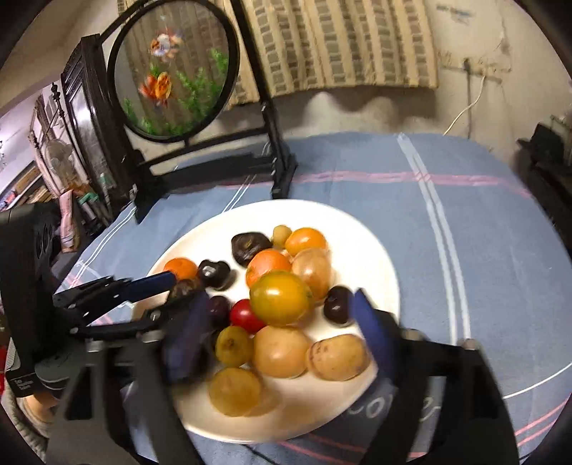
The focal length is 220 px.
[request] Can you tell if the surface at (226, 298) is more than 40 cm away from the camera? True or false?
[reply] False
[request] Can you tell if the surface at (246, 354) is more than 9.4 cm away from the camera? True or false?
[reply] True
[request] Can you tell if the surface at (424, 264) is more than 7.2 cm away from the camera? True or false?
[reply] True
[request] Can you tell if the surface at (173, 152) is more than 60 cm away from the camera? True or false?
[reply] False
